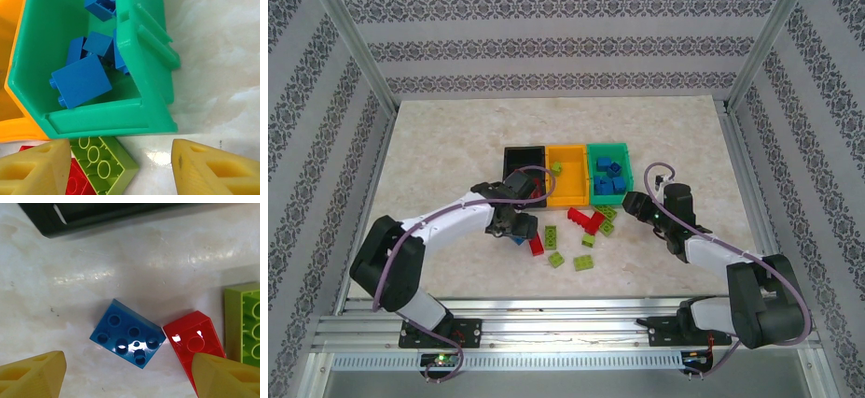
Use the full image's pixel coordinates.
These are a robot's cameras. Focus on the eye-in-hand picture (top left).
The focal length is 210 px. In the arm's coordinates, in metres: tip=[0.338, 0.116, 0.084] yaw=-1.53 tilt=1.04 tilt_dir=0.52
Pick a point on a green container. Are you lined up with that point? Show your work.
Green container: at (110, 122)
Spot straight below the gripper: (184, 153)
Gap right in the image: about -0.036 m
Gap up in the image: about 0.021 m
Image right, in the arm's axes = (cos(yaw), sin(yaw)) = (cos(-1.53), sin(-1.53)) = (0.041, -0.999)
Image up, in the arm's axes = (-sin(yaw), cos(yaw)) = (0.999, 0.041)
Move = gap right * image right + gap up * image up = -0.036 * (0.041, -0.999) + 0.021 * (0.999, 0.041) = (0.020, 0.037) m
New position = tip + move = (0.338, 0.116) + (0.020, 0.037) = (0.358, 0.153) m
Length of the move = sqrt(0.020^2 + 0.037^2) = 0.042 m
Lined up (within 0.02 m)? 0.042 >= 0.02, so no
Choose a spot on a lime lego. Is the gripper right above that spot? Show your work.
Lime lego: at (104, 163)
Spot straight below the gripper: (184, 153)
Gap right in the image: about -0.058 m
Gap up in the image: about -0.007 m
Image right, in the arm's axes = (cos(yaw), sin(yaw)) = (cos(-1.53), sin(-1.53)) = (0.041, -0.999)
Image up, in the arm's axes = (-sin(yaw), cos(yaw)) = (0.999, 0.041)
Move = gap right * image right + gap up * image up = -0.058 * (0.041, -0.999) + (-0.007) * (0.999, 0.041) = (-0.009, 0.058) m
New position = tip + move = (0.338, 0.116) + (-0.009, 0.058) = (0.329, 0.174) m
Length of the move = sqrt((-0.009)^2 + 0.058^2) = 0.059 m
Lined up (within 0.02 m)? 0.059 >= 0.02, so no
